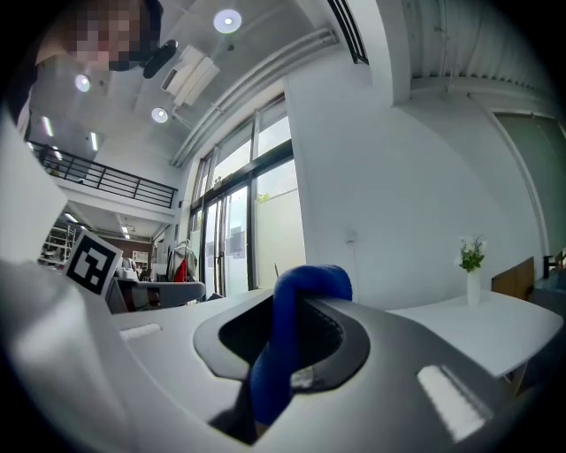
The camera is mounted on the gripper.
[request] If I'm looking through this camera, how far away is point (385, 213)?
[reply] ~0.80 m
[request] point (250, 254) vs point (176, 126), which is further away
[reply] point (176, 126)
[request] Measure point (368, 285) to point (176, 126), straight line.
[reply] ~5.95 m
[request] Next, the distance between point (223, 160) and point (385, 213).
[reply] ~3.57 m
